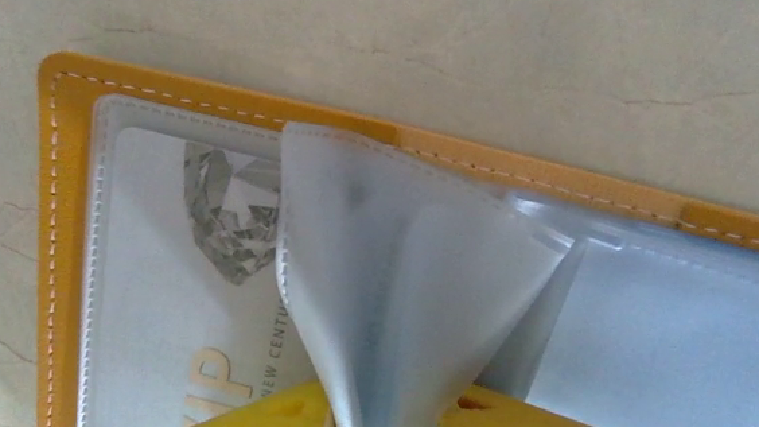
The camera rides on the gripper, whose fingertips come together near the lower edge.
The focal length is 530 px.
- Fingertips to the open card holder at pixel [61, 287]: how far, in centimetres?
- 6.6cm
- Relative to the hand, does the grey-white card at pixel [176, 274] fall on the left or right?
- left
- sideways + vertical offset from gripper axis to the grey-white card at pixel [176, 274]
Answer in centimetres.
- left 3.6cm; up 2.1cm
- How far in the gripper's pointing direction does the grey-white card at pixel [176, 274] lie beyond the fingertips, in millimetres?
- 10mm
